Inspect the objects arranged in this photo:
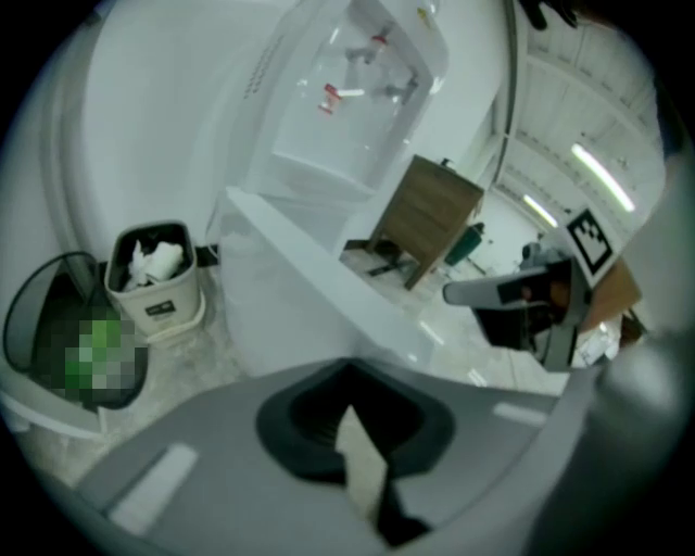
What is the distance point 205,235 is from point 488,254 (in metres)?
6.408

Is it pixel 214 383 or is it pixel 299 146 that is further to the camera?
pixel 214 383

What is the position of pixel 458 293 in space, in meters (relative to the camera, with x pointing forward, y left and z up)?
(0.149, -0.112, -0.016)

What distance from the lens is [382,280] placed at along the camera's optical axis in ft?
3.317

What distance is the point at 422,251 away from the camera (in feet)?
3.143

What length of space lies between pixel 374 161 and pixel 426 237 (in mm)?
746

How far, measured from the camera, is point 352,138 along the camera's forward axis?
0.246m

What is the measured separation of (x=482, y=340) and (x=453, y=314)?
348mm

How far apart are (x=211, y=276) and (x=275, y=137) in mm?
555

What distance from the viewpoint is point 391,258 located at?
1.340 meters

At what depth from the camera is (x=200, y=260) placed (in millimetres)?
481

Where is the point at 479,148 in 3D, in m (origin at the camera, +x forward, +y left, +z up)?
(1.911, -2.228, 2.224)

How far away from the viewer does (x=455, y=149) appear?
108.4 cm

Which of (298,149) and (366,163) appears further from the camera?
(366,163)

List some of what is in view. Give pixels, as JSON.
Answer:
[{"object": "door", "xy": [304, 292]}]

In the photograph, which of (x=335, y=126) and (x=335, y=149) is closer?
(x=335, y=126)

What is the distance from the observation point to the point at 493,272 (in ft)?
14.083

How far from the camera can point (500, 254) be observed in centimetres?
411.3
